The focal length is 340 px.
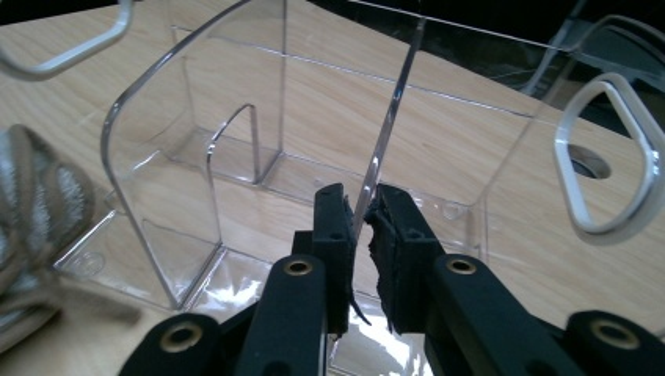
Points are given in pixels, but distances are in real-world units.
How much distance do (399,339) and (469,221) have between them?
0.111 m

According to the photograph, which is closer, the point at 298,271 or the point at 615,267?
the point at 298,271

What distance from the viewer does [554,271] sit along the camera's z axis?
228 mm

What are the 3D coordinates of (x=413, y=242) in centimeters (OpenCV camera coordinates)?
(1.8, 1.2, 7.6)

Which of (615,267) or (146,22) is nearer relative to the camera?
(615,267)

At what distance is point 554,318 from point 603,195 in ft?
0.488

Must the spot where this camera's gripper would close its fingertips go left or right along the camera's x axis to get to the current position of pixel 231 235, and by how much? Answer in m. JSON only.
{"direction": "left", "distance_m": 0.073}

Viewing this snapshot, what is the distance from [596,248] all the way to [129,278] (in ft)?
1.023

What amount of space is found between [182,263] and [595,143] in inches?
15.56

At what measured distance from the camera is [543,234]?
0.819 feet

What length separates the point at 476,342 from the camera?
5.4cm

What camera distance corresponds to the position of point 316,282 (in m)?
0.064

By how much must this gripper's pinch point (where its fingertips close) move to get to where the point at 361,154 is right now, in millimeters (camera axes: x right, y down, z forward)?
(17, -38, 176)

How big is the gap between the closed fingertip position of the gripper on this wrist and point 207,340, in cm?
6.7

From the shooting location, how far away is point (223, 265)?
0.663ft

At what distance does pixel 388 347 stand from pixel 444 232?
0.097 meters

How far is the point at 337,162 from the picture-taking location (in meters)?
0.278

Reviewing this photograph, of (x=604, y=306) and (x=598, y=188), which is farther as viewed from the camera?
(x=598, y=188)

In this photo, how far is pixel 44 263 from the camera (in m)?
0.186

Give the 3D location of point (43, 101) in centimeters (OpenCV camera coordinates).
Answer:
(-24.3, -7.4, 28.5)

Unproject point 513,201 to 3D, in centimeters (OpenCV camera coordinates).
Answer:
(14.5, 1.0, 27.0)

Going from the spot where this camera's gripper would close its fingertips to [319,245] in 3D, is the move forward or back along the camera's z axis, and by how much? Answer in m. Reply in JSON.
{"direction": "back", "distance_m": 0.037}

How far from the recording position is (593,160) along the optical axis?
1.073 ft

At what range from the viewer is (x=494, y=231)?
0.247 meters

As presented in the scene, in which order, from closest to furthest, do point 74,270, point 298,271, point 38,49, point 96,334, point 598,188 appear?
point 298,271, point 96,334, point 74,270, point 598,188, point 38,49

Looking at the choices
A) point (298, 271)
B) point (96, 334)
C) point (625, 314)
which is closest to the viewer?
point (298, 271)

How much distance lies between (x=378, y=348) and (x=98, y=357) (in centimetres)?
13.7
